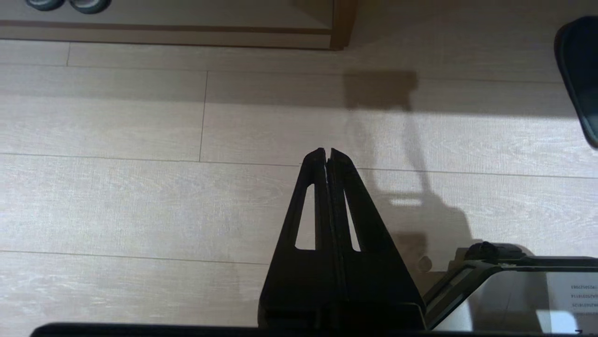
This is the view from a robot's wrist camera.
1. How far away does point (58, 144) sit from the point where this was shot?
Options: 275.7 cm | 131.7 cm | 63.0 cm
63.0 cm
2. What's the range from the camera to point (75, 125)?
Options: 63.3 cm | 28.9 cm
63.3 cm
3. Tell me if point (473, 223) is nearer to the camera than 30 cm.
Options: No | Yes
No
